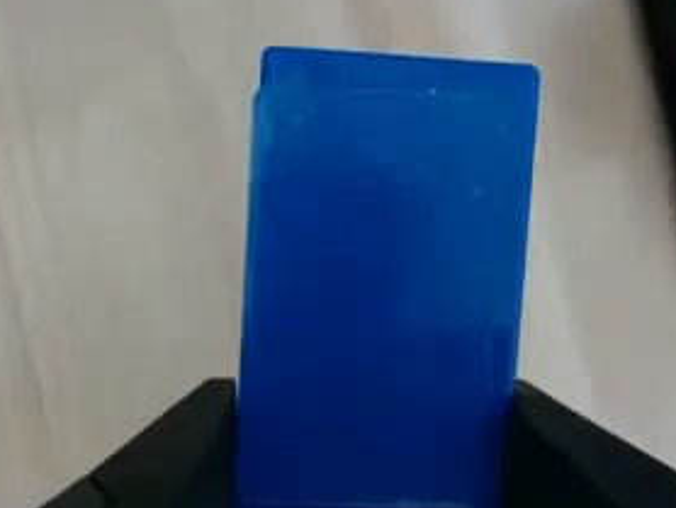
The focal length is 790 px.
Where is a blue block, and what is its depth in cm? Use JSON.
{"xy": [382, 295], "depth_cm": 9.6}
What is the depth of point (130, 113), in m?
0.18
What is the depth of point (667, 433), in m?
0.22
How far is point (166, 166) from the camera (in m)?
0.18
